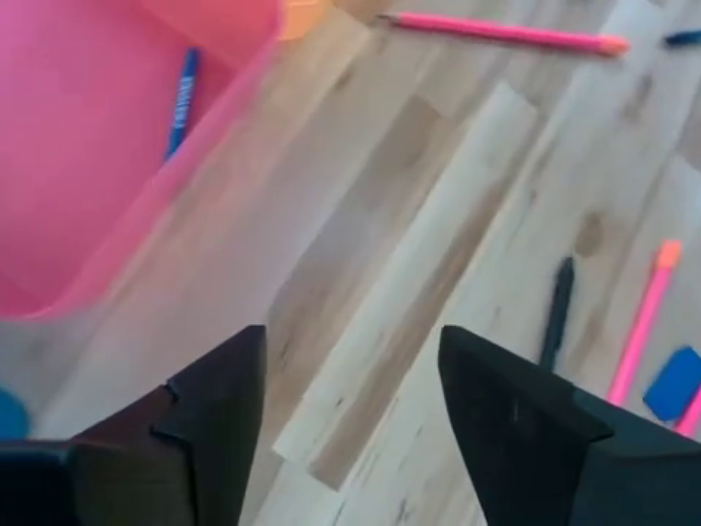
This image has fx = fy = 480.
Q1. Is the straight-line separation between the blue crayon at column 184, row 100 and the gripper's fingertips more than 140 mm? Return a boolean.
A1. true

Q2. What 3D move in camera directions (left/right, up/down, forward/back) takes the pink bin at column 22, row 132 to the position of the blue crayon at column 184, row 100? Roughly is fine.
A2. right 84 mm, up 21 mm and forward 12 mm

